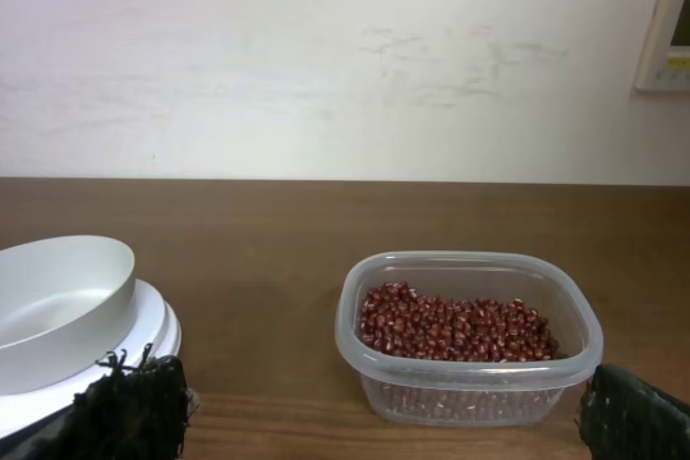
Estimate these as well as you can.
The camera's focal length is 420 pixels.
The range from the camera to the container located at (441, 394) is 240 millimetres.
On the wrist cam picture, the container located at (441, 394) is away from where the fingers aim, vertically, by 116 millimetres down.
To be level with the bowl located at (60, 280), the gripper must still advance 192 millimetres.
